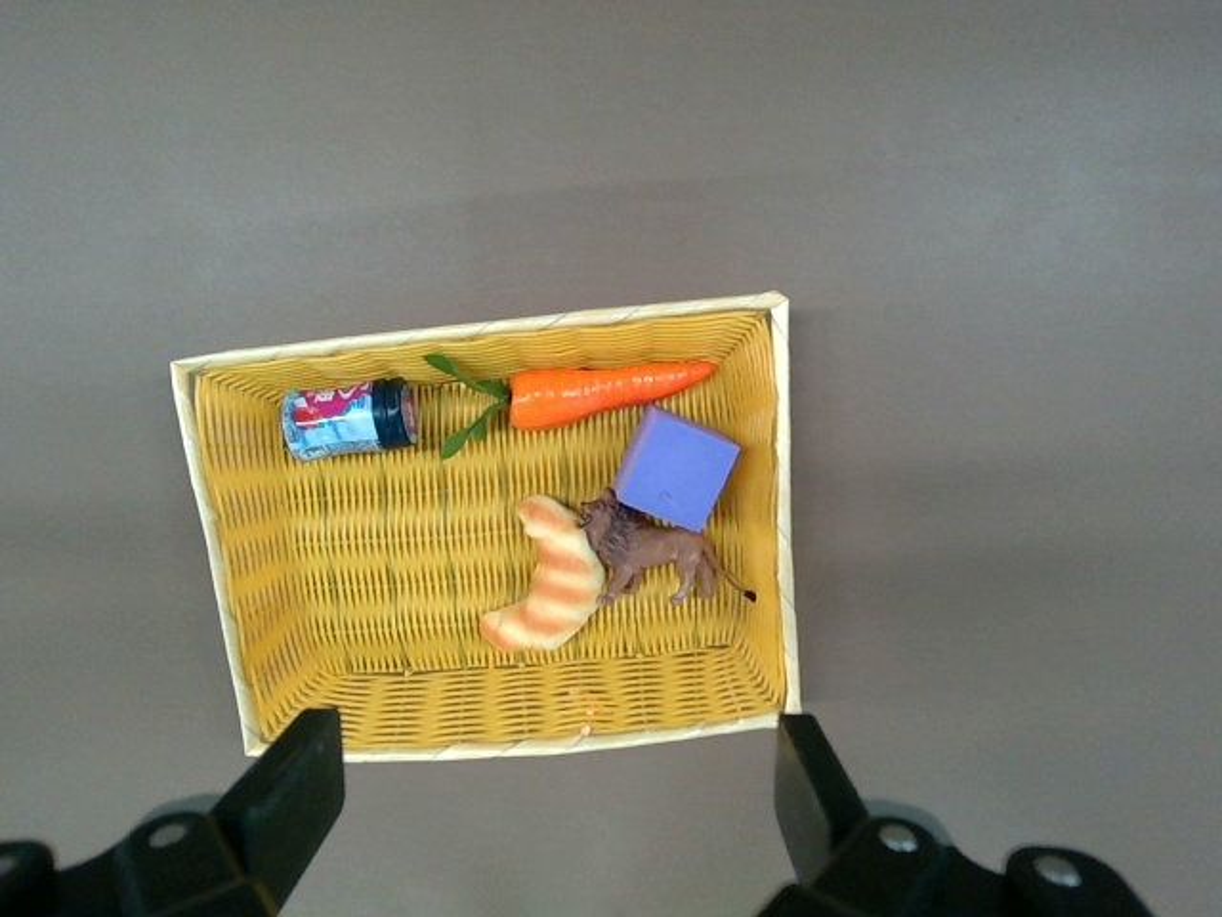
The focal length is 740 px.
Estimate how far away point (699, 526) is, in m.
0.48
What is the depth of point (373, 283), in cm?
51.8
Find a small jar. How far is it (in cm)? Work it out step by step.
Pixel: (371, 415)
Endpoints: (282, 429), (415, 410)
Apparent span = √((415 − 282)² + (429 − 410)²) = 134 px
Real span ≈ 8.4 cm
Distance = focal length × real span / apparent span = 740 × 8.4 / 134 = 46.4 cm
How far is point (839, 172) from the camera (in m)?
0.50
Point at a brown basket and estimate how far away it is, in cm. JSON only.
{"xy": [358, 564], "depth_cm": 54.7}
